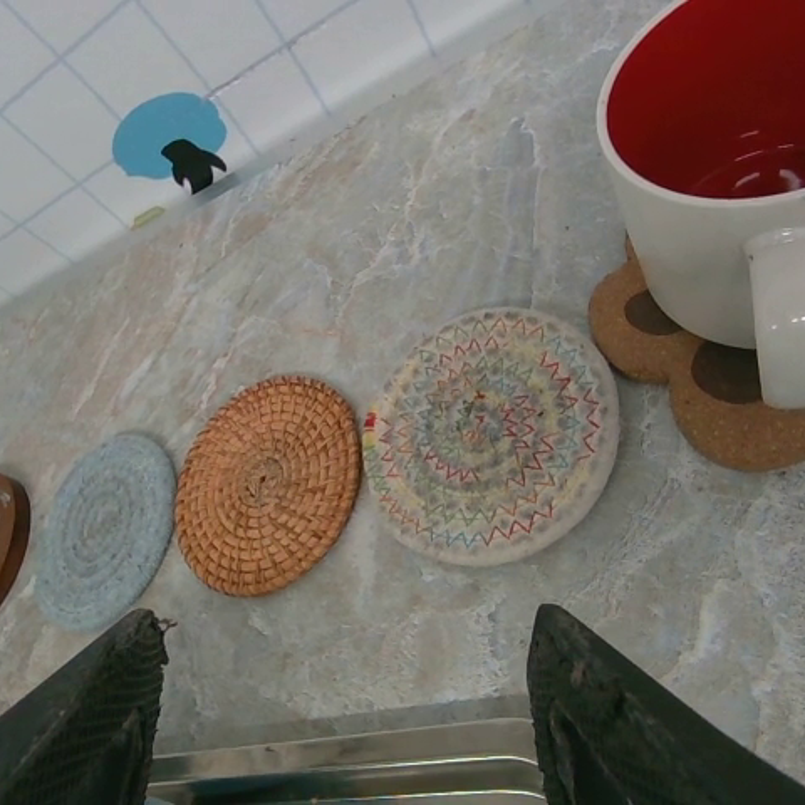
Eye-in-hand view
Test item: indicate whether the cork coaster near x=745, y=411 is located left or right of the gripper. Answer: I'd say right.
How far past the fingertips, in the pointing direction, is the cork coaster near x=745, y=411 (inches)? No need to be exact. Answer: The cork coaster near x=745, y=411 is 5 inches ahead.
